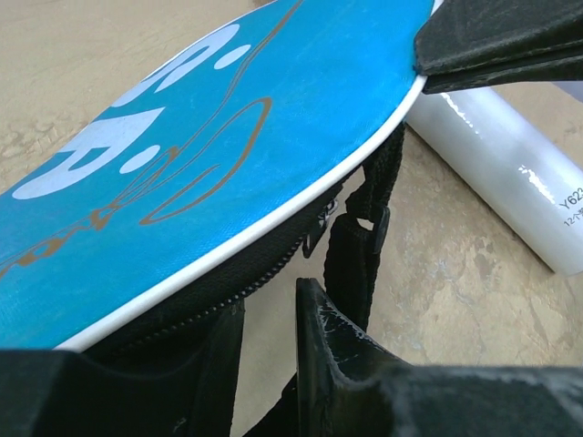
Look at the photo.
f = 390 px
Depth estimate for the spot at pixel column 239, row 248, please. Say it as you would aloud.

Three inches

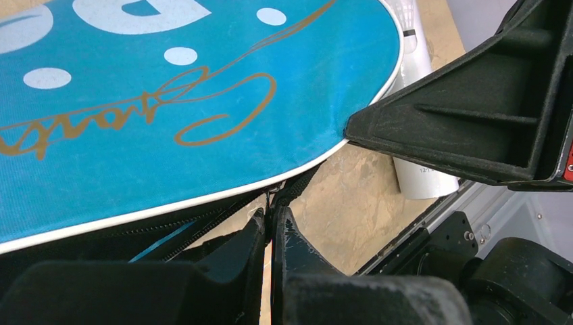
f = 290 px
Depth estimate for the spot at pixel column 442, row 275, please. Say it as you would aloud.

Thirteen inches

